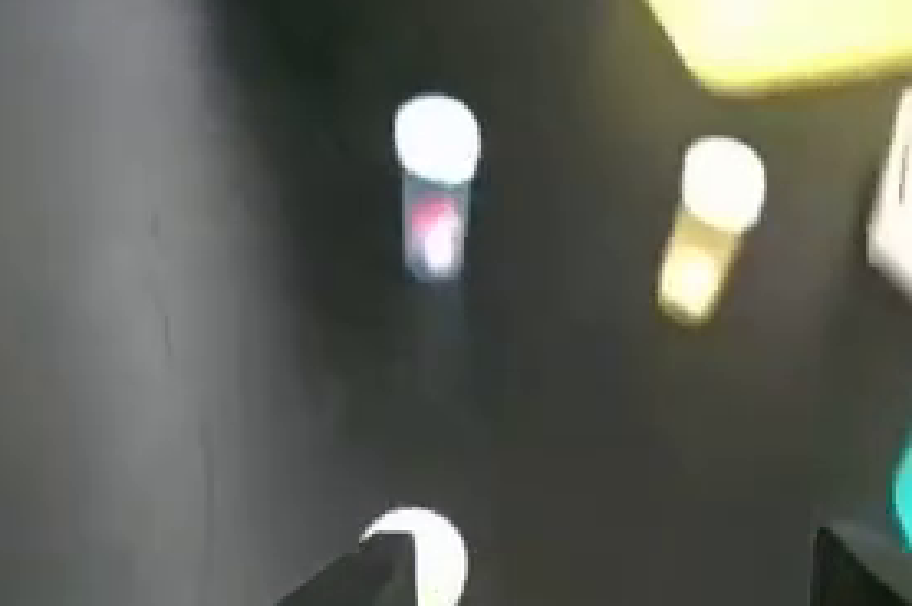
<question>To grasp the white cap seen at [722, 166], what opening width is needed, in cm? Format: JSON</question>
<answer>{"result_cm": 2.7}</answer>
